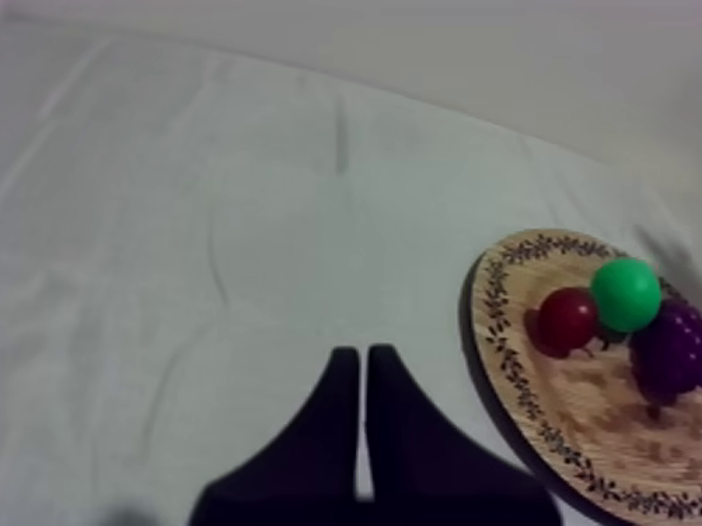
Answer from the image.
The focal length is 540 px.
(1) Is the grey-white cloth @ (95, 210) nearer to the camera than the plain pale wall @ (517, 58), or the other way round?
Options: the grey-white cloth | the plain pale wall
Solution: the grey-white cloth
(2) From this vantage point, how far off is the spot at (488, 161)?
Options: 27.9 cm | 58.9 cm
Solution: 58.9 cm
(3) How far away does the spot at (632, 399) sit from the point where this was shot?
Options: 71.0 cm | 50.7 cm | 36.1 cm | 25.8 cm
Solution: 36.1 cm
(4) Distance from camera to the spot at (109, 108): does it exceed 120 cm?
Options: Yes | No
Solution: No
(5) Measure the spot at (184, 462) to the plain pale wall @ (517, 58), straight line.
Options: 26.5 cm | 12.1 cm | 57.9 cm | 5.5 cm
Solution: 57.9 cm
